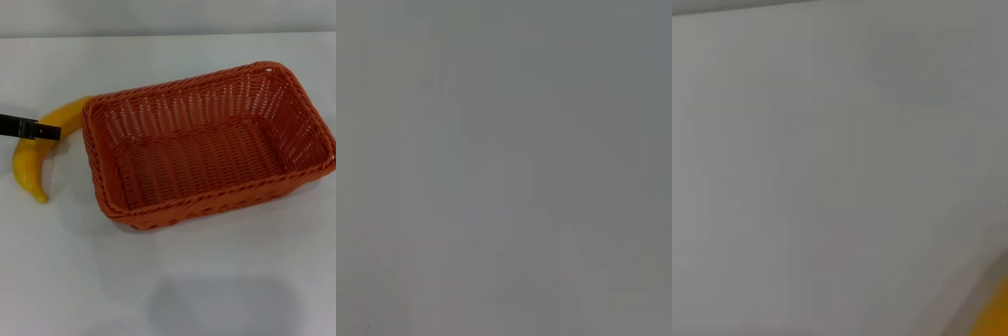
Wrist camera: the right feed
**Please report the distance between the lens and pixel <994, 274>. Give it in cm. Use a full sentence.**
Looking through the camera, pixel <994, 274> is about 28.2 centimeters away.

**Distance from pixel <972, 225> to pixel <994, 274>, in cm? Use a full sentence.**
Going straight from pixel <994, 274> to pixel <972, 225> covers 2.4 centimeters.

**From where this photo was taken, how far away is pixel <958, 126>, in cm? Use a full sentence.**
Pixel <958, 126> lies at roughly 32.8 centimeters from the camera.

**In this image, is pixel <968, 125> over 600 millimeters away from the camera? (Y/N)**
N.

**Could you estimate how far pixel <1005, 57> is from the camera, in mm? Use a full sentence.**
Along the camera's viewing axis, pixel <1005, 57> is 362 millimeters out.

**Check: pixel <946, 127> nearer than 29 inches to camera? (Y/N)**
Y.

